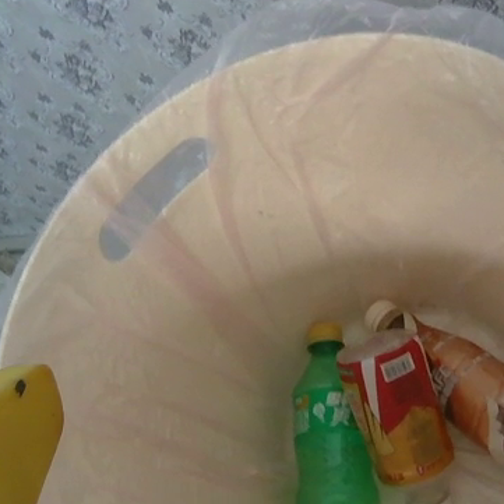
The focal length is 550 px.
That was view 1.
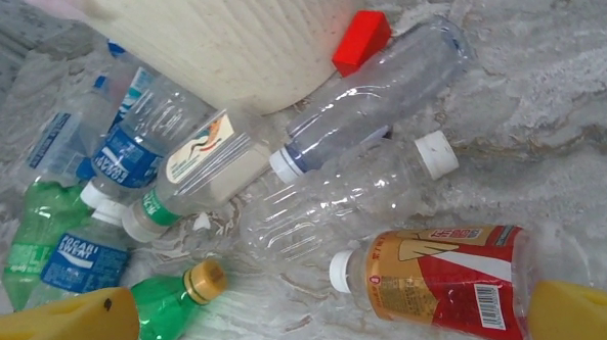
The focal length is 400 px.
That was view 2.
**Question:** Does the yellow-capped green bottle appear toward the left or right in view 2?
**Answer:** left

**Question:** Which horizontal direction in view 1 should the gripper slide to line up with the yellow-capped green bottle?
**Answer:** right

